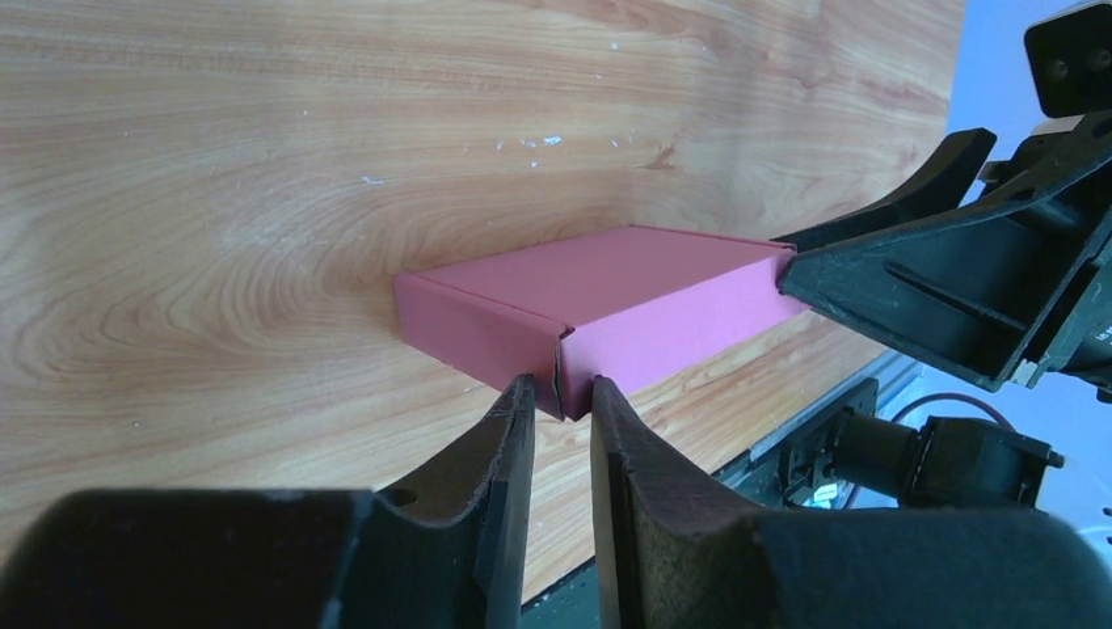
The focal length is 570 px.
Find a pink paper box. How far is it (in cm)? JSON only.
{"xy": [623, 302], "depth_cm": 15.7}
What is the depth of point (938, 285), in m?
0.198
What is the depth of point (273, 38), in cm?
15.2
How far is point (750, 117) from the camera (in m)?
0.328
